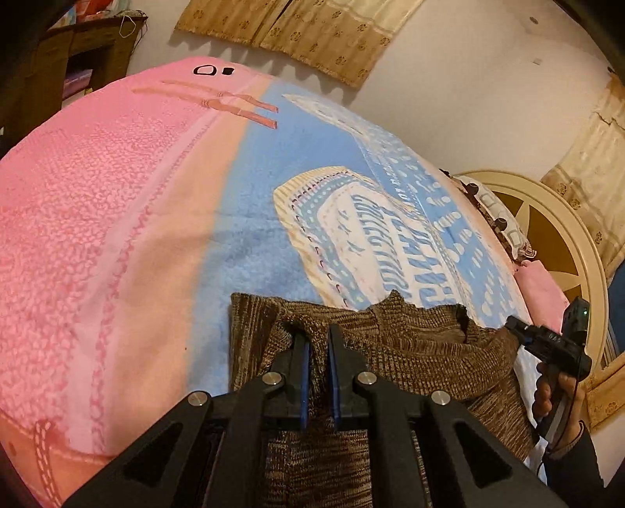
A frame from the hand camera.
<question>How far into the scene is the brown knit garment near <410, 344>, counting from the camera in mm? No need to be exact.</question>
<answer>176 millimeters</answer>
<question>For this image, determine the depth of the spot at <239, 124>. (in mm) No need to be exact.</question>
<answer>292 millimeters</answer>
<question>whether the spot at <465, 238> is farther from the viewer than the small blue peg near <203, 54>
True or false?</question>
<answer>I can't find the small blue peg in this picture.</answer>
